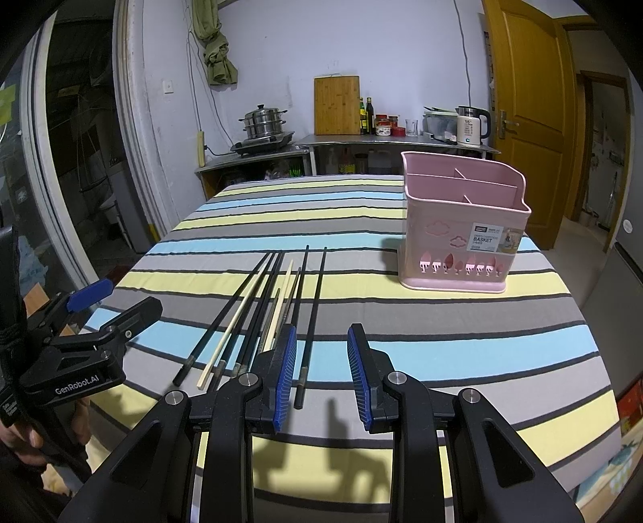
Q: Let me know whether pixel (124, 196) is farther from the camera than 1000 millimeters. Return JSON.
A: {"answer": true}
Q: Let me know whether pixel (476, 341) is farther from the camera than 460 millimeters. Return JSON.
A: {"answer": false}
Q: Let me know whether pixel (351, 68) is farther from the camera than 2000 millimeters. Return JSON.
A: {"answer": false}
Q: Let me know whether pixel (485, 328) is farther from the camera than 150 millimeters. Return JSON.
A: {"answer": true}
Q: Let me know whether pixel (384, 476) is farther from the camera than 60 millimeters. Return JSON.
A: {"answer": true}
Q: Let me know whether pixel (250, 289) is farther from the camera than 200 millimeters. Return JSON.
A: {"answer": true}
